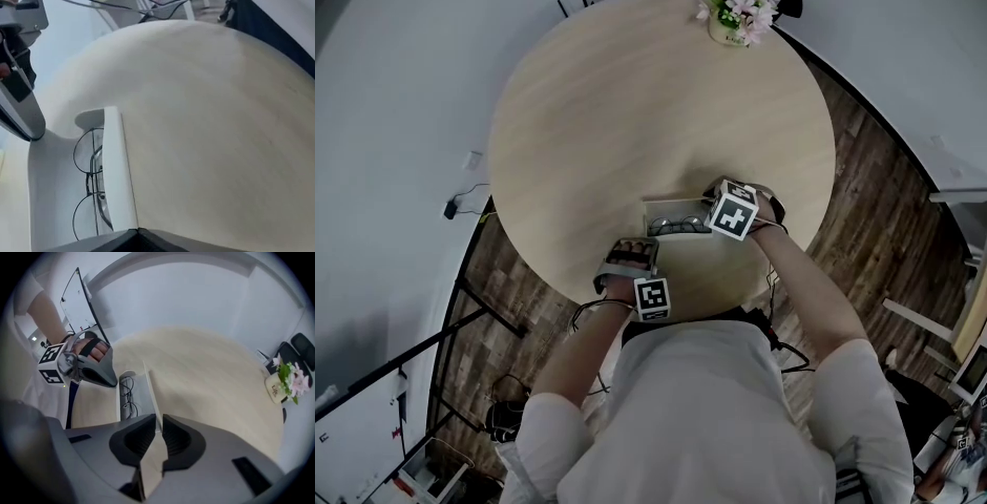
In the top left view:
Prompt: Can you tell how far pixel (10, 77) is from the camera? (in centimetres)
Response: It's about 8.3 centimetres away.

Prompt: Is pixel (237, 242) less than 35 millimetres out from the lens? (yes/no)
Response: no

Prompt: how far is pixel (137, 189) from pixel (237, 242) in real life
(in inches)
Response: Close to 3.6 inches.

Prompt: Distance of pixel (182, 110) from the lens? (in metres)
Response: Roughly 0.146 metres from the viewpoint.

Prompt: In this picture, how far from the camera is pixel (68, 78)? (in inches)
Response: Close to 12.5 inches.

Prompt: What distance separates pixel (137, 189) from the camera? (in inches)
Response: Looks like 4.6 inches.

